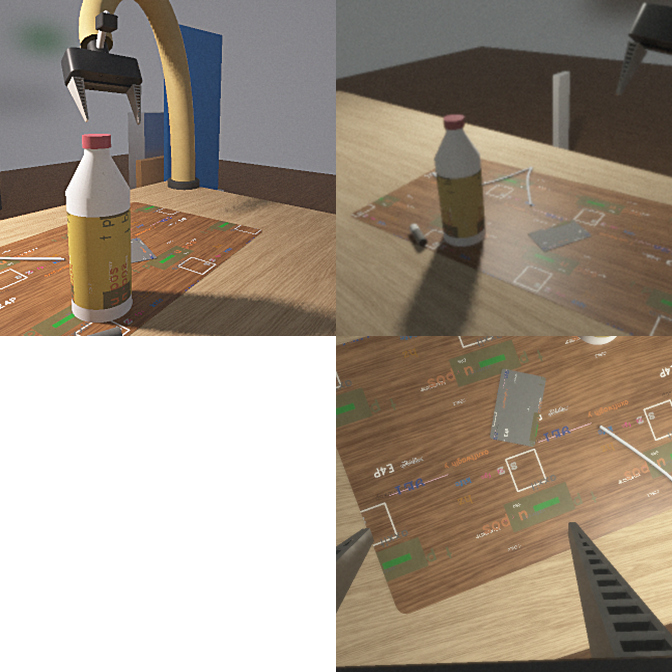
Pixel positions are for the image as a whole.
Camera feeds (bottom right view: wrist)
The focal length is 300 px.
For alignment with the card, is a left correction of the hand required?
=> nope
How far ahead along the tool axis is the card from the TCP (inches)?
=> 9.3
